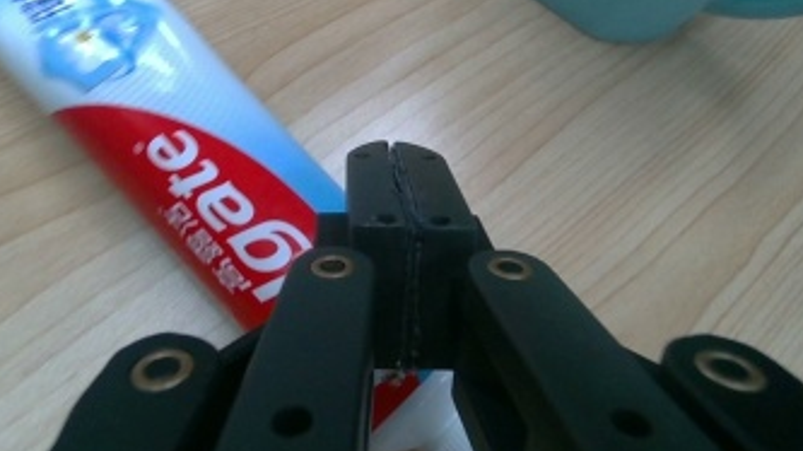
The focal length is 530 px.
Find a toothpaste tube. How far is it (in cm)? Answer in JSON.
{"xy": [148, 112], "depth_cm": 12.2}
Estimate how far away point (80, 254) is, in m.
0.13
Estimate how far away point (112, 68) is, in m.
0.12
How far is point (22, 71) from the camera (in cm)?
12.8
